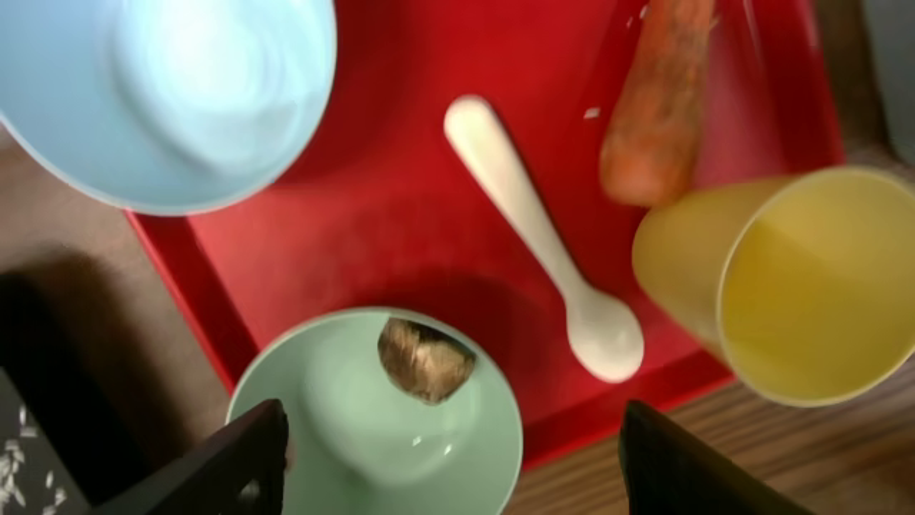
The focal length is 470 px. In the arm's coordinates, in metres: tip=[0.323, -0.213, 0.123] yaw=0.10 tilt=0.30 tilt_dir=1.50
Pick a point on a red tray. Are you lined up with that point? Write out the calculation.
Red tray: at (376, 229)
Going straight down, the gripper lands at: (442, 286)
Gap right in the image ≈ -0.030 m
Gap up in the image ≈ 0.027 m
Image right, in the arm's axes = (cos(yaw), sin(yaw)) = (cos(0.10), sin(0.10)) = (0.995, 0.100)
Image up, in the arm's axes = (-sin(yaw), cos(yaw)) = (-0.100, 0.995)
Move = gap right × image right + gap up × image up = -0.030 × (0.995, 0.100) + 0.027 × (-0.100, 0.995) = (-0.033, 0.024) m
Goal = tip + move = (0.323, -0.213) + (-0.033, 0.024) = (0.290, -0.189) m
Length of the move = √((-0.033)² + 0.024²) = 0.041 m
Lined up (within 0.02 m)? 0.041 ≥ 0.02, so no
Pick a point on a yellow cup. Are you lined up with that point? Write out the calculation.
Yellow cup: at (774, 259)
Going straight down, the gripper lands at: (442, 286)
Gap right in the image ≈ 0.135 m
Gap up in the image ≈ 0.019 m
Image right, in the arm's axes = (cos(yaw), sin(yaw)) = (cos(0.10), sin(0.10)) = (0.995, 0.100)
Image up, in the arm's axes = (-sin(yaw), cos(yaw)) = (-0.100, 0.995)
Move = gap right × image right + gap up × image up = 0.135 × (0.995, 0.100) + 0.019 × (-0.100, 0.995) = (0.132, 0.032) m
Goal = tip + move = (0.323, -0.213) + (0.132, 0.032) = (0.455, -0.181) m
Length of the move = √(0.132² + 0.032²) = 0.136 m
Lined up (within 0.02 m)? 0.136 ≥ 0.02, so no
